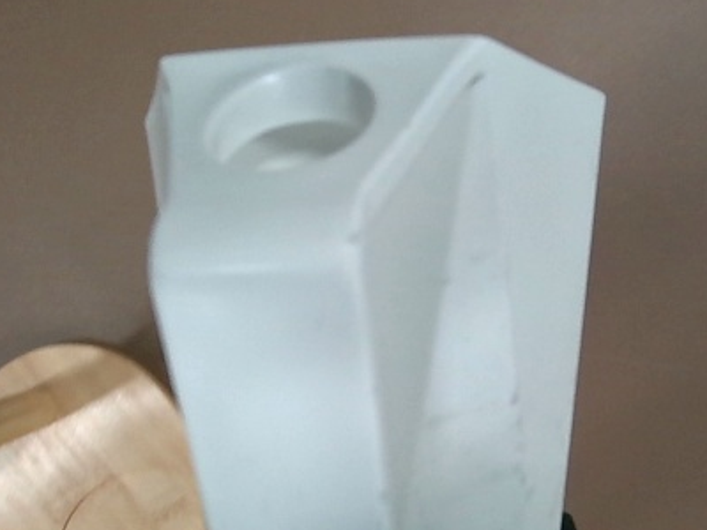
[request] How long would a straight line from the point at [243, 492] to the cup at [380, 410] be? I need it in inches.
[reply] Approx. 0.9 in
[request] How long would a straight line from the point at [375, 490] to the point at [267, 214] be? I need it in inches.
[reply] Approx. 1.6 in
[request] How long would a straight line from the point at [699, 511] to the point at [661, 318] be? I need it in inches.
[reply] Approx. 5.4 in
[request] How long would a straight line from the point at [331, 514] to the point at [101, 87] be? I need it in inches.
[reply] Approx. 16.2 in
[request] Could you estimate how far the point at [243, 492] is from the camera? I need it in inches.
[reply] Approx. 3.7 in
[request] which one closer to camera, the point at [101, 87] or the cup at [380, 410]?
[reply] The cup at [380, 410]
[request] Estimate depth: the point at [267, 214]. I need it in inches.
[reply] Approx. 3.4 in
